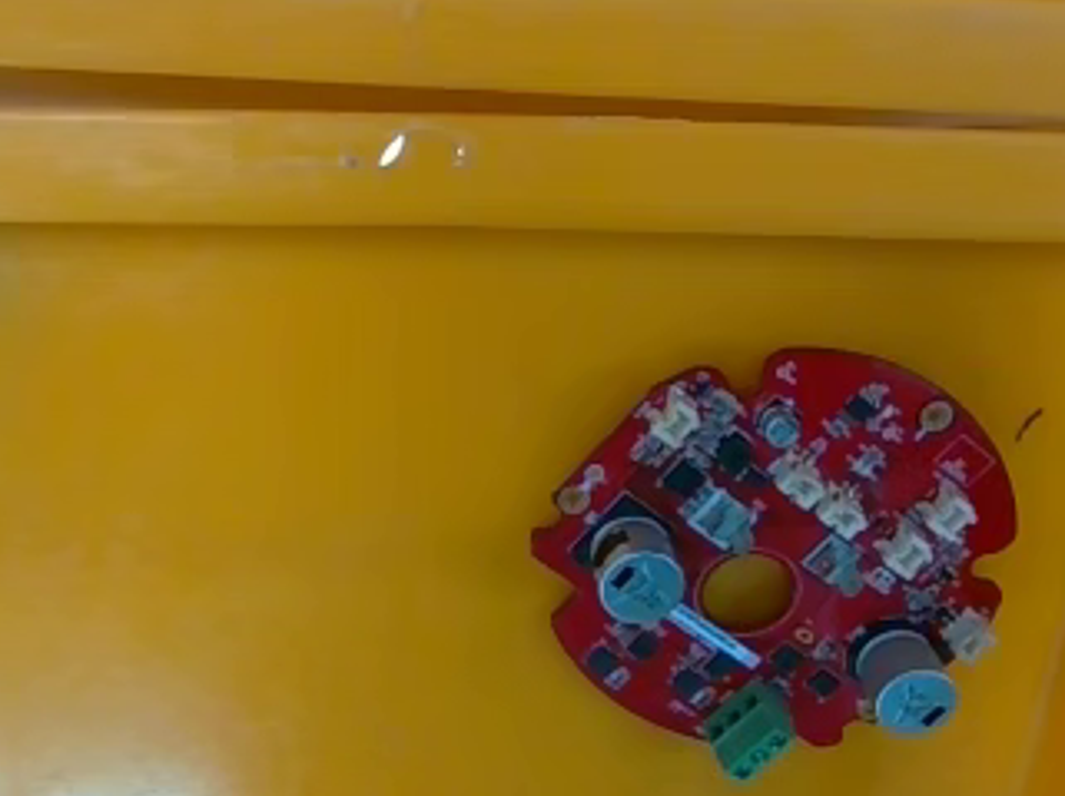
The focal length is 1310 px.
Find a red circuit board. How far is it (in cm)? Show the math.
Pixel: (887, 452)
Edges: (578, 665), (972, 425)
Span in pixels = √((972 − 578)² + (665 − 425)²) = 461 px
Actual span ≈ 9.0 cm
Depth = focal length × actual span ÷ span in pixels = 1310 × 9.0 ÷ 461 = 25.6 cm
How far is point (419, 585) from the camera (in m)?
0.267
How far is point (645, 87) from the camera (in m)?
0.170
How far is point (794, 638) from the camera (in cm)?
26.9
